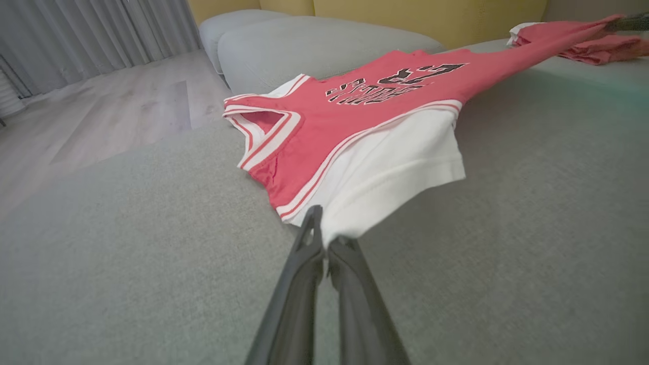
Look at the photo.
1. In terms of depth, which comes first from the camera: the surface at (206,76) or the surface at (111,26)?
surface at (206,76)
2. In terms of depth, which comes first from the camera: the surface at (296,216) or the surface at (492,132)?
surface at (296,216)
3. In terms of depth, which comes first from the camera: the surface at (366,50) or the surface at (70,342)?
surface at (70,342)
